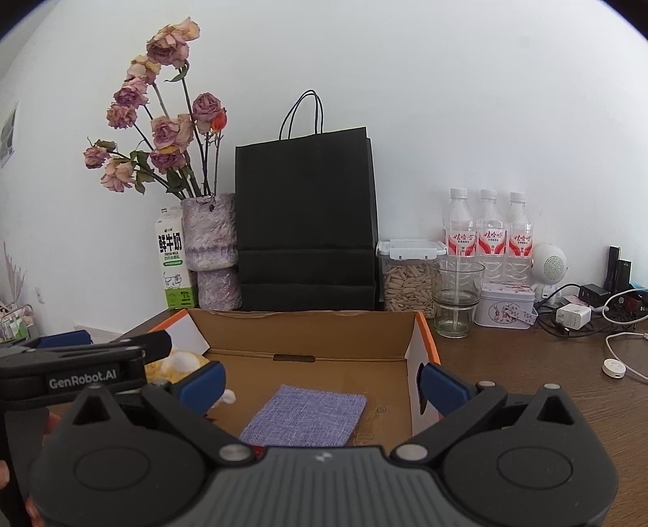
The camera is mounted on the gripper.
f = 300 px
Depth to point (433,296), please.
About 0.454 meters
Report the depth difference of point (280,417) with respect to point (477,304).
About -0.176 meters
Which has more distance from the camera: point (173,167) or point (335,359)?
Point (173,167)
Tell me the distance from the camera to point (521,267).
About 0.481 meters
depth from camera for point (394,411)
About 0.288 meters
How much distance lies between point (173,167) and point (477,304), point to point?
About 0.576 meters
